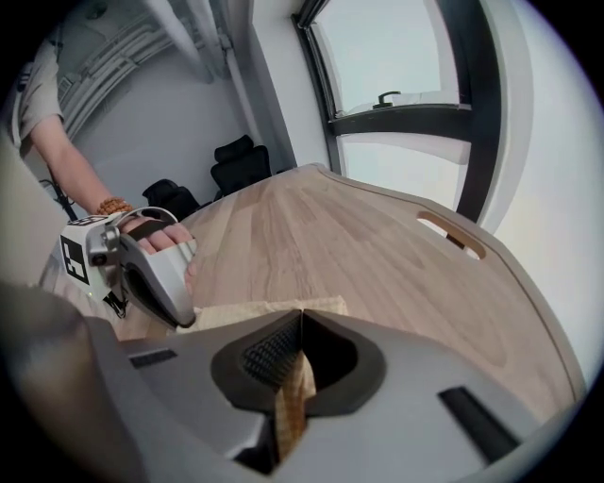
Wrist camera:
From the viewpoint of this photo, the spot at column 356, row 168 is 0.858 m away.
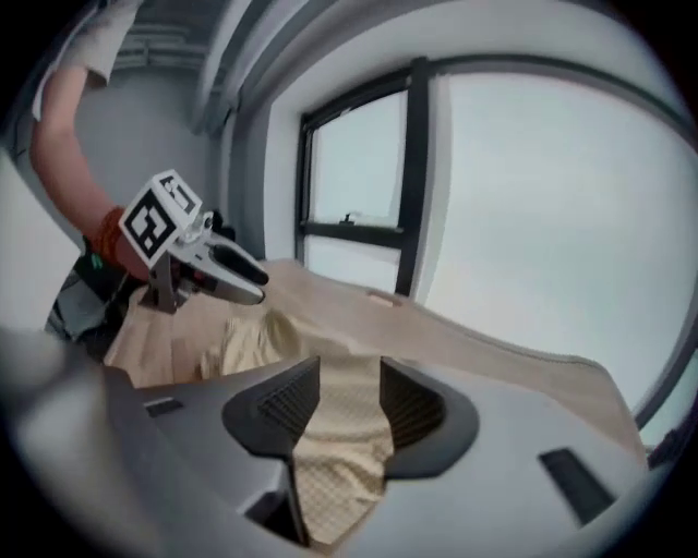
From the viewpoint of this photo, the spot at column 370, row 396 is 0.171 m away.
